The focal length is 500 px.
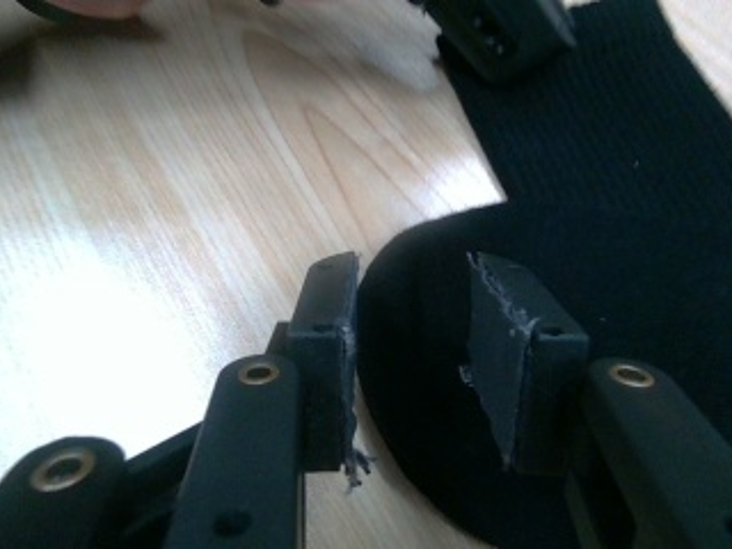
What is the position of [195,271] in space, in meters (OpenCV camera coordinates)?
(-0.044, -0.001, 0.129)

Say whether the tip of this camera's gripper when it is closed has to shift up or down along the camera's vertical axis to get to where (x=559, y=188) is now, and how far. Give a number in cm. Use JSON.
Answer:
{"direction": "up", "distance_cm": 3.2}

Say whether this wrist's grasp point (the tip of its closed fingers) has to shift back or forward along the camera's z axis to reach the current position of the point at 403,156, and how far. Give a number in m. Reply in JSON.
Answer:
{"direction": "forward", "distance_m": 0.032}

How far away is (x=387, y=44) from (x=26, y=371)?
0.457 ft

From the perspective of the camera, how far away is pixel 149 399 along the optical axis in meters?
0.12

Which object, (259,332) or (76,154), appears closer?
(259,332)

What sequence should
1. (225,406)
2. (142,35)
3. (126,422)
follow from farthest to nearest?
(142,35) > (126,422) > (225,406)

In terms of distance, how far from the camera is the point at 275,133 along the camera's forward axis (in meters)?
0.15

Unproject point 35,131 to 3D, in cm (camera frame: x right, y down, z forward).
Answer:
(-9.9, -4.3, 14.7)

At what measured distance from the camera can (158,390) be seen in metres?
0.12

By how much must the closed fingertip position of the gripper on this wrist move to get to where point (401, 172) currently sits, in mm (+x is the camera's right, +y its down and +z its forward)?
(2, -38, 29)

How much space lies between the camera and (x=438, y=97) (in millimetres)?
153

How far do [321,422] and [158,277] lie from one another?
74mm

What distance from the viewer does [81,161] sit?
0.14 m

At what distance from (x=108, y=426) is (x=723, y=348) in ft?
0.48

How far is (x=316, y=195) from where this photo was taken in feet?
0.45

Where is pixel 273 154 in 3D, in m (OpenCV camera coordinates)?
(-0.027, -0.035, 0.144)

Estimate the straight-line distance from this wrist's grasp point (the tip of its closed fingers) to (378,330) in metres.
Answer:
0.01

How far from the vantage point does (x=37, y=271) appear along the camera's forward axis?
5.03 inches

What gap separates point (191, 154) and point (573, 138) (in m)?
0.11

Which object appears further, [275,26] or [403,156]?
[275,26]

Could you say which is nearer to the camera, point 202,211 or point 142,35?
point 202,211

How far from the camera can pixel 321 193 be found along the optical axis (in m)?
0.14

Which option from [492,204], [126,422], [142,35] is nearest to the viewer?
[126,422]

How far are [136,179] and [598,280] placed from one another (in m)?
0.12

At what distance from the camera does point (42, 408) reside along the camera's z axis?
0.11m

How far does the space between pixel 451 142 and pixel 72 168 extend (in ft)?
0.36
